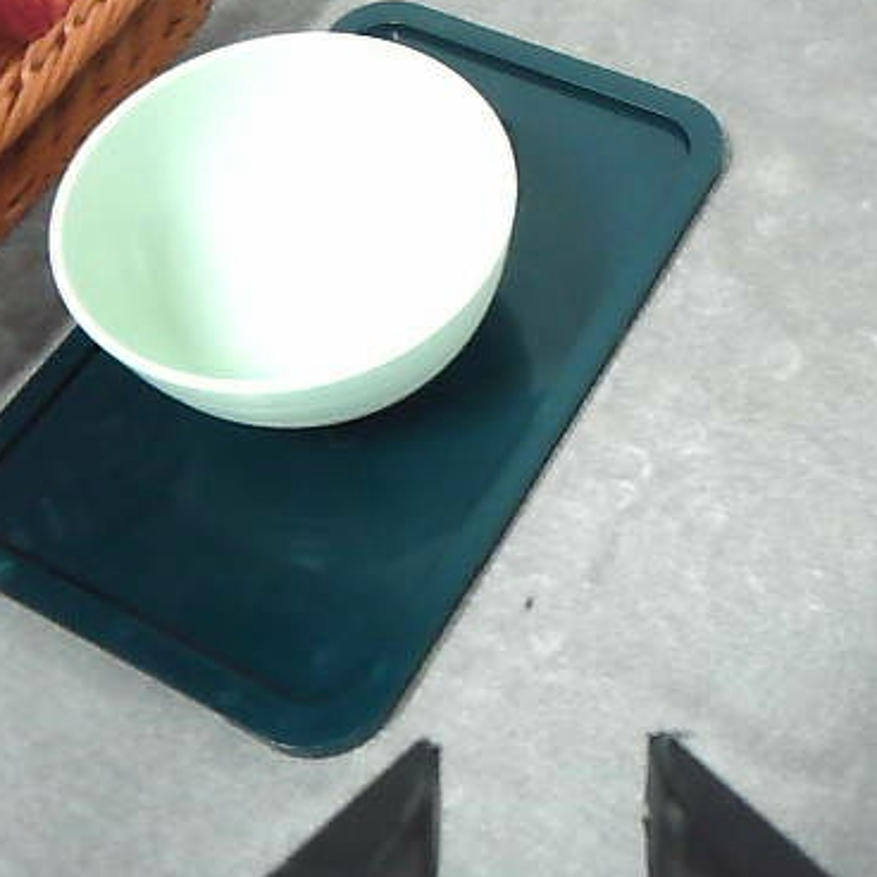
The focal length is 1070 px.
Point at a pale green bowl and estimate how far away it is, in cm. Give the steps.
Position in the image: (282, 218)
Edge pixels: (99, 126), (483, 318)
Apparent size = √((483 - 99)² + (318 - 126)²) = 429 px
Actual size ≈ 12.9 cm
Depth = focal length × actual size / apparent size = 1070 × 12.9 / 429 = 32.2 cm
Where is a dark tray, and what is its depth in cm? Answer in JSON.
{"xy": [330, 577], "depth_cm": 32.2}
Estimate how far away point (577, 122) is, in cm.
39.8
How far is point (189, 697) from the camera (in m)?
0.304
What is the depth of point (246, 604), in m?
0.319
